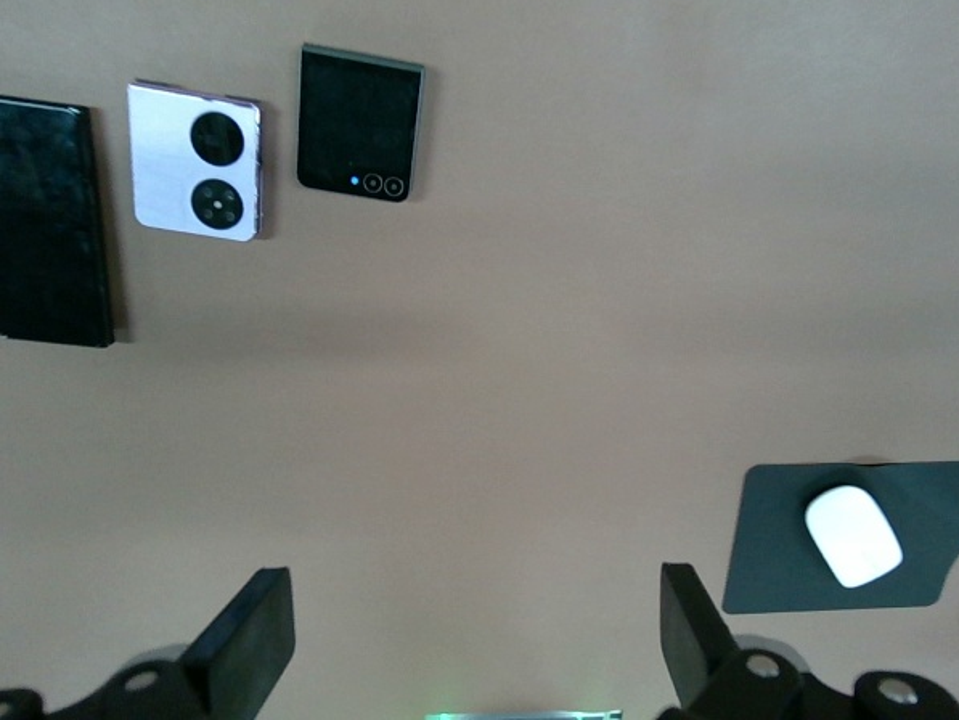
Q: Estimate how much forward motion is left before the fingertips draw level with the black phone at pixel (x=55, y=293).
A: About 25.4 centimetres.
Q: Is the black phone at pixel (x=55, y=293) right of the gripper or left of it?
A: The answer is left.
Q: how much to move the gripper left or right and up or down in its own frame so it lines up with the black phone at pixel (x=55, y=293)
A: Move the gripper 30.0 centimetres to the left and 7.2 centimetres up.
